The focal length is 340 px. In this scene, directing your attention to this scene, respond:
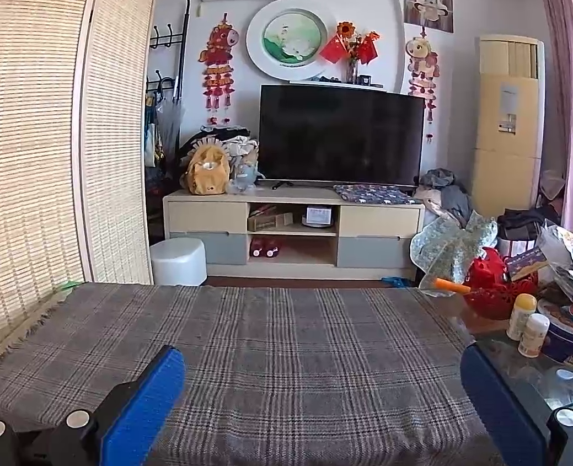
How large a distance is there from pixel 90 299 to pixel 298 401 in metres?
0.62

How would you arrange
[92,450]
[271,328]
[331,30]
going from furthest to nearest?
[331,30] > [271,328] > [92,450]

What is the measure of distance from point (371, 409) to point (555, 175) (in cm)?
215.7

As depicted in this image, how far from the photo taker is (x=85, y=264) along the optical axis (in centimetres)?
97.6

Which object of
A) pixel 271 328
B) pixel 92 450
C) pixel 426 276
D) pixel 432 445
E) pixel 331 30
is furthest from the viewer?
pixel 331 30

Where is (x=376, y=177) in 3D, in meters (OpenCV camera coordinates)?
(0.591, -0.372, 2.186)

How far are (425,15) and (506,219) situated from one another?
1.61 m

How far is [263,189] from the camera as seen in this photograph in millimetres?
2058

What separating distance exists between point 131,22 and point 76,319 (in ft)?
3.60

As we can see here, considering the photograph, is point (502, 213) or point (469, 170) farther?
point (469, 170)

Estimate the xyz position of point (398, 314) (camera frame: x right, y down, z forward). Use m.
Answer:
(0.258, 0.189, 0.743)

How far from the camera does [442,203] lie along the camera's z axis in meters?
1.99

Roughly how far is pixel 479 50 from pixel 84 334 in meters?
2.49

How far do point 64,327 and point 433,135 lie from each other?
7.901ft

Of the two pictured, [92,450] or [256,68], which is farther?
[256,68]

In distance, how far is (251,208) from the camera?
1.95m

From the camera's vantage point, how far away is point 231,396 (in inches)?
18.91

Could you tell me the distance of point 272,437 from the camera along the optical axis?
39.9cm

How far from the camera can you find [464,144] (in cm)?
221.6

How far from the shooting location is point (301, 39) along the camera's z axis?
209.9cm

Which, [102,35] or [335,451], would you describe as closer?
[335,451]

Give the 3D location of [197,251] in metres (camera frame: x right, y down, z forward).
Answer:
(-0.457, 0.092, 1.703)

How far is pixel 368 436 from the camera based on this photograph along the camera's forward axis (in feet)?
1.30
